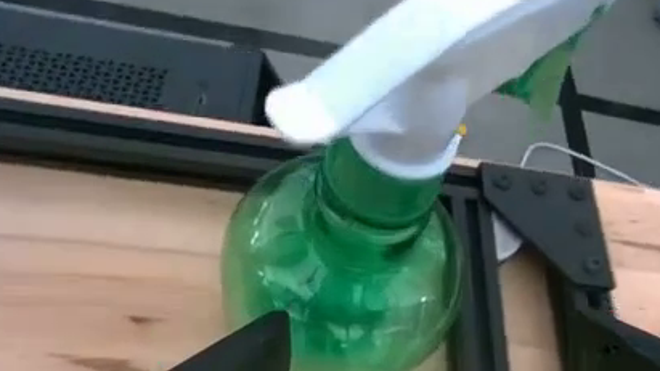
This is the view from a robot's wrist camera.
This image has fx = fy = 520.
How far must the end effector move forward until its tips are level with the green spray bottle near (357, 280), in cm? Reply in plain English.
The remaining forward travel before the fingers are even with the green spray bottle near (357, 280) is 4.9 cm.
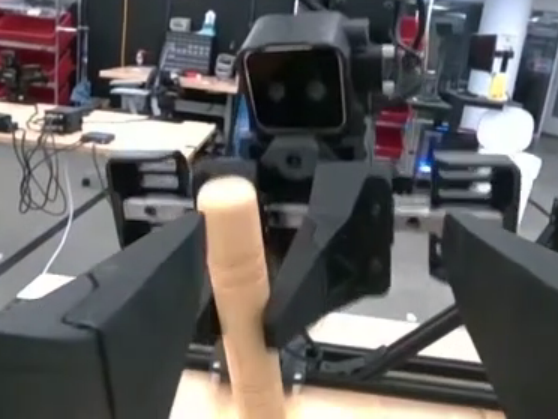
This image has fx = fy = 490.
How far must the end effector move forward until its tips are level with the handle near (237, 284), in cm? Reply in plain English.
The remaining forward travel before the fingers are even with the handle near (237, 284) is 2.1 cm.
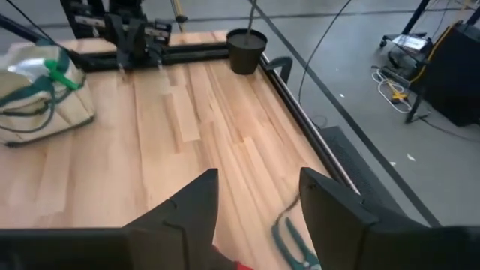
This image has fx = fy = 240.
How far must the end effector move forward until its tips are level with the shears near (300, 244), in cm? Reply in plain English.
The remaining forward travel before the fingers are even with the shears near (300, 244) is 24.2 cm.
